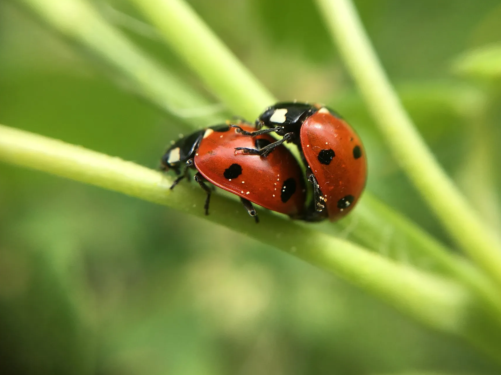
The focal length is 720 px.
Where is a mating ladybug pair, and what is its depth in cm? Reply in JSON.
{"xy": [276, 163], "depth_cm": 3.5}
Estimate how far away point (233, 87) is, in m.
0.04
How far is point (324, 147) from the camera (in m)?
0.04
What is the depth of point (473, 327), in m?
0.04
